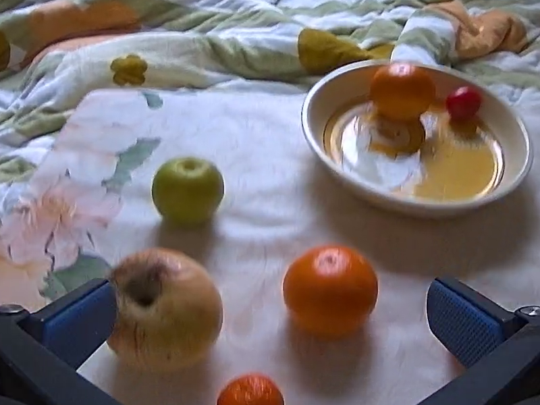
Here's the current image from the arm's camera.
Is the green apple @ (187,185)'s width under 10 cm?
a) Yes b) No
a
